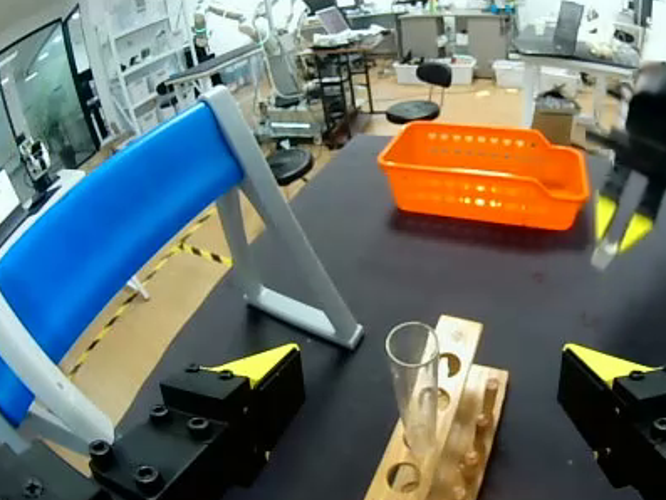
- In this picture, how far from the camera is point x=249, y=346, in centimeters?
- 40.8 cm
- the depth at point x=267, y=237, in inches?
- 21.9 in
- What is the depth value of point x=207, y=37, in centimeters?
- 241.9 cm
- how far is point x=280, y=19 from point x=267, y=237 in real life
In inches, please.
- 125.8 in
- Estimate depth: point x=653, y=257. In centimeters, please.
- 33.3 cm
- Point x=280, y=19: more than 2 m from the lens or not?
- yes
